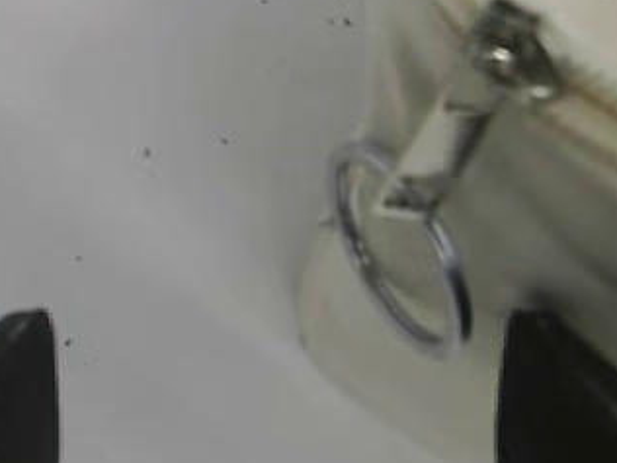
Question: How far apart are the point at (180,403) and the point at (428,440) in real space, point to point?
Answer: Roughly 5.4 centimeters in a straight line.

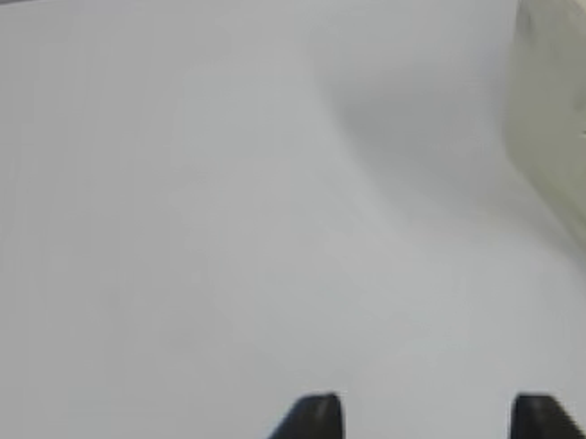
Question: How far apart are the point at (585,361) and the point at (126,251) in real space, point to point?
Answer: Roughly 24.2 centimeters in a straight line.

